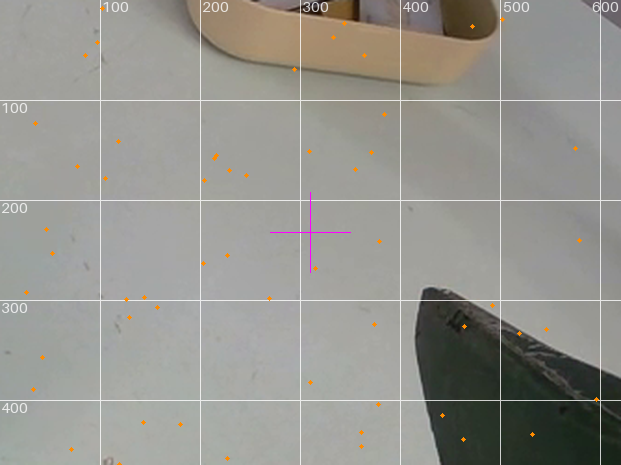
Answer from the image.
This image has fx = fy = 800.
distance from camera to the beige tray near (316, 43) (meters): 0.439
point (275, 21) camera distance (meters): 0.422
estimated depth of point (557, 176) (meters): 0.503
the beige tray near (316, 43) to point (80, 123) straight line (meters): 0.139
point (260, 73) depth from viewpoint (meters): 0.450
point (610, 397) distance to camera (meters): 0.099
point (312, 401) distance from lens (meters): 0.347
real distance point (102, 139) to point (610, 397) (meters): 0.318
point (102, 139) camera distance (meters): 0.379
